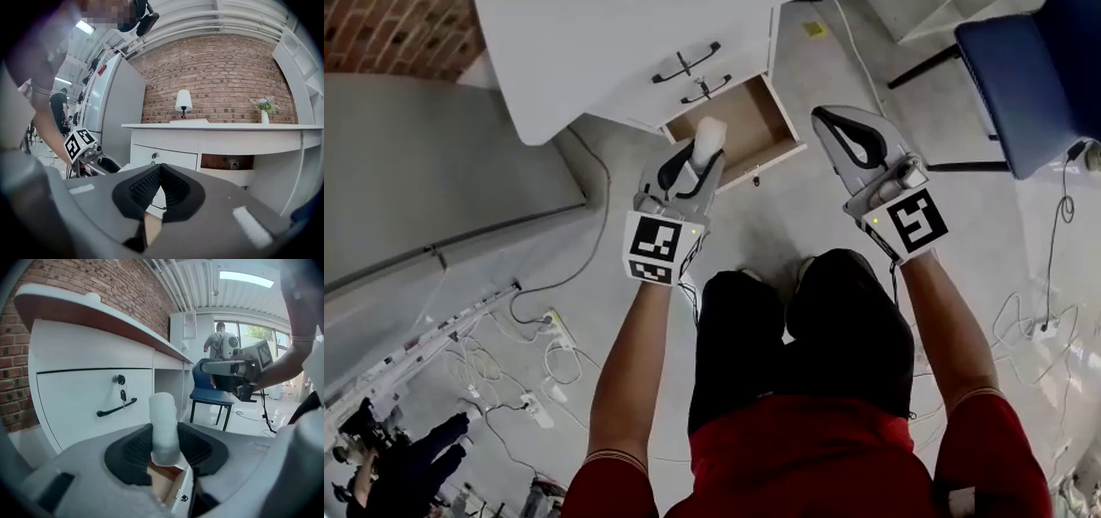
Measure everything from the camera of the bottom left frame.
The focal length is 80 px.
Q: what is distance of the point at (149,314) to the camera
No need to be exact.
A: 38 in.
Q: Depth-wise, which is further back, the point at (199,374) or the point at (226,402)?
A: The point at (199,374).
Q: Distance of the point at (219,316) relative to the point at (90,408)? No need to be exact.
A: 145 in.
